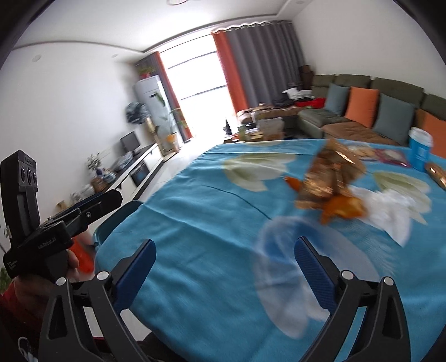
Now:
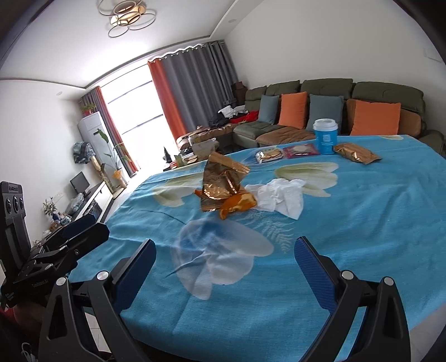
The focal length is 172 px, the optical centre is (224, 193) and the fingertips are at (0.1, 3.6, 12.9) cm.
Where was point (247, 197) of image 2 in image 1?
[354, 202]
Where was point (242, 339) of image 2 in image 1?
out of view
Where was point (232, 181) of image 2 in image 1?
[342, 178]
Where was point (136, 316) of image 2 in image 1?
[187, 339]
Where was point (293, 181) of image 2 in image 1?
[404, 197]
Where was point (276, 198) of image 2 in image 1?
[385, 213]
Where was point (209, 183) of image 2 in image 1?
[312, 174]
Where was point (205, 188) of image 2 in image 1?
[306, 179]
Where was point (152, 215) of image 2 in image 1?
[221, 195]
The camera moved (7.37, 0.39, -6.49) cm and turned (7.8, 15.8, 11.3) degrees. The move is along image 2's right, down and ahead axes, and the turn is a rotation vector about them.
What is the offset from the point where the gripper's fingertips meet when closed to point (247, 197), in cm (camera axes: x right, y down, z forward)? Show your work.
In image 1: (354, 202)
Lens distortion: too large to triangulate
Depth by eye ≈ 25.7 cm
Right of the camera = (x − centre x) × depth / focal length = (247 − 224) × 25.7 / 172 = 3.4 cm
Down from the camera = (y − centre y) × depth / focal length = (197 − 193) × 25.7 / 172 = 0.6 cm
Offset = (right, down, depth) − fingertips = (3.4, 0.6, 25.7) − (0.1, 3.6, 12.9) = (3.3, -3.0, 12.8) cm
Between the fingers? no
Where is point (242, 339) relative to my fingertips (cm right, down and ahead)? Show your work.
In image 1: out of view, so can't triangulate
Depth by eye ≈ 10.9 cm
Right of the camera ≈ 1.6 cm
Down from the camera ≈ 12.9 cm
Offset = (right, down, depth) − fingertips = (1.6, 12.9, 10.9) − (0.1, 3.6, 12.9) = (1.5, 9.3, -2.0) cm
Between the fingers? no
